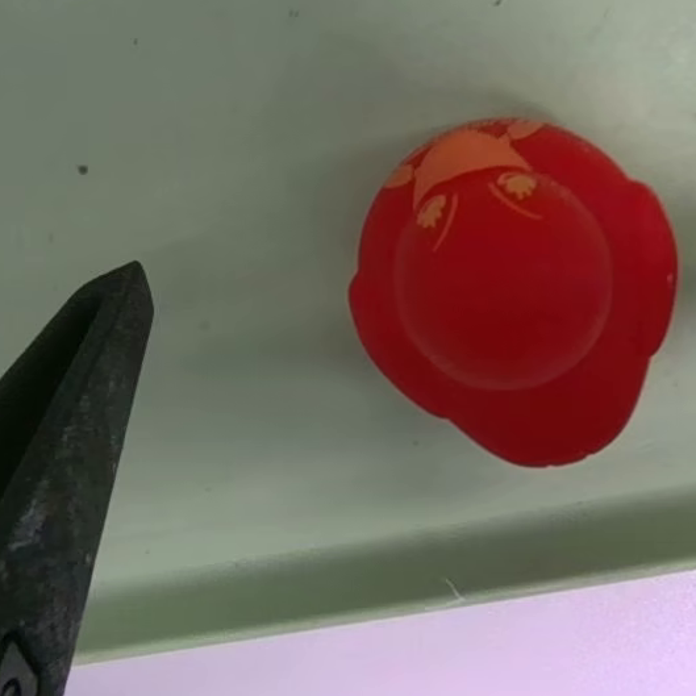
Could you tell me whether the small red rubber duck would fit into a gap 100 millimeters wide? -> yes
